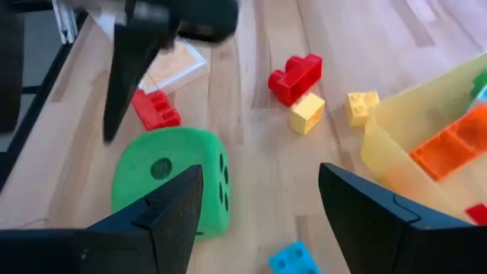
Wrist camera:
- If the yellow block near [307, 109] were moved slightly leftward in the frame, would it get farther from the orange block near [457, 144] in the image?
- Yes.
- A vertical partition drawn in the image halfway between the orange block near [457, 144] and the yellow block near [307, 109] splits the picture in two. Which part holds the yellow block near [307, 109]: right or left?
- Left.
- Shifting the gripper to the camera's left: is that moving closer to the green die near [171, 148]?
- Yes.
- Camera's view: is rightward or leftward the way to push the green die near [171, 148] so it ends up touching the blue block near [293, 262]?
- Rightward.
